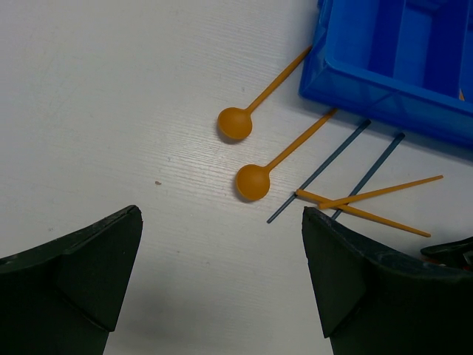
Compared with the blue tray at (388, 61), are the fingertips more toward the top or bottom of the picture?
Bottom.
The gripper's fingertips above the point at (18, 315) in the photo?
Yes.
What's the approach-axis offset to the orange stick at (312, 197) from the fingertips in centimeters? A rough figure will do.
Approx. 12 cm.
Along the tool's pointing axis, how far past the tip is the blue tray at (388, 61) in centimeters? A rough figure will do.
Approx. 25 cm.
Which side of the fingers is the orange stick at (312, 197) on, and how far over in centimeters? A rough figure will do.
Right 10 cm.
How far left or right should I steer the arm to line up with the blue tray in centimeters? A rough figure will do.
Right 19 cm.
